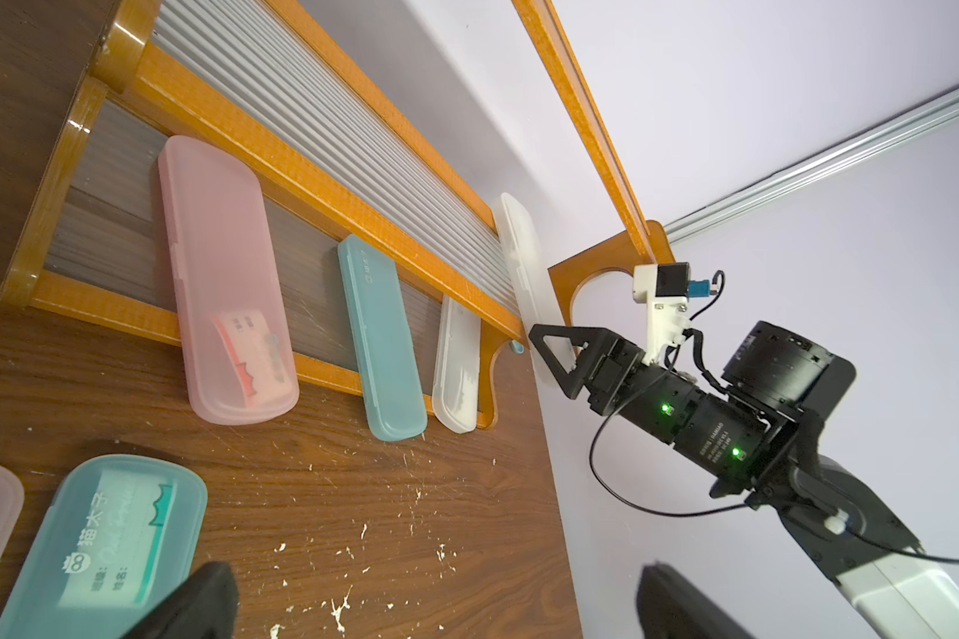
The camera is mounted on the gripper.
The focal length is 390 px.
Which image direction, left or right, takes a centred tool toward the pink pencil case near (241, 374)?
left
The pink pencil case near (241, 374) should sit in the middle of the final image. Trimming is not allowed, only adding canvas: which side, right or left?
left
